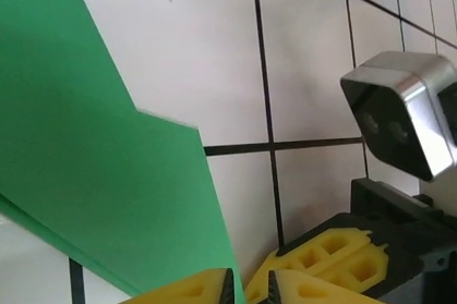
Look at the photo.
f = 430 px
(1) I'm trying to aim at the green sheet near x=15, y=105 — tell me the sideways and up/down shift.
Solution: Needs 6.3 cm to the left and 2.8 cm up to point at the green sheet.
(2) Forward gap along the approach axis between gripper tips and the green sheet?
Solution: Still 3.7 cm.
